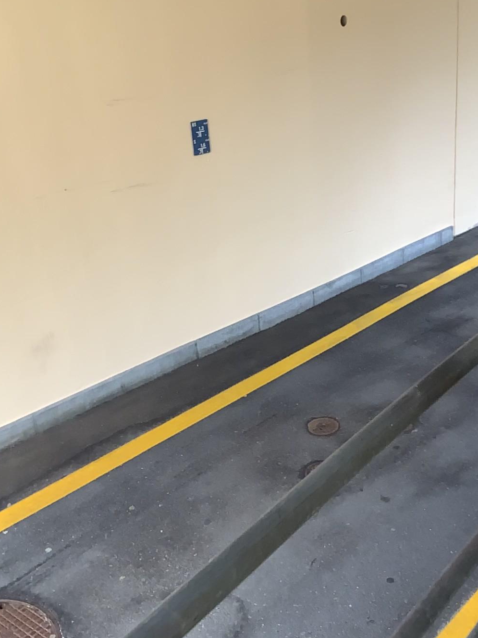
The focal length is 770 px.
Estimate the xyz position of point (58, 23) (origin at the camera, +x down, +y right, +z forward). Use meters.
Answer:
(-1.66, -1.01, 4.28)

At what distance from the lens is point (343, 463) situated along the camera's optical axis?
1.01 m

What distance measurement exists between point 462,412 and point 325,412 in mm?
814

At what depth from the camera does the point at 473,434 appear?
430 centimetres

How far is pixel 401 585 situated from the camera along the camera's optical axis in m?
3.33

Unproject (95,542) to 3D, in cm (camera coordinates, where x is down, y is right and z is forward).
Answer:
(108, -70, 383)

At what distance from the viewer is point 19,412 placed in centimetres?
478

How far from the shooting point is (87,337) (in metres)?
4.96

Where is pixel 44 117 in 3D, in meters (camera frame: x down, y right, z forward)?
(-1.15, -1.10, 4.37)

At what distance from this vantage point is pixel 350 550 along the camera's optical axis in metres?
3.56

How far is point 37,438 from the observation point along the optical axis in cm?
480

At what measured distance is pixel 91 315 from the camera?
4926 millimetres

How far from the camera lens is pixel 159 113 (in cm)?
486

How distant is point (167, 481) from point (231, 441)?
1.65 ft
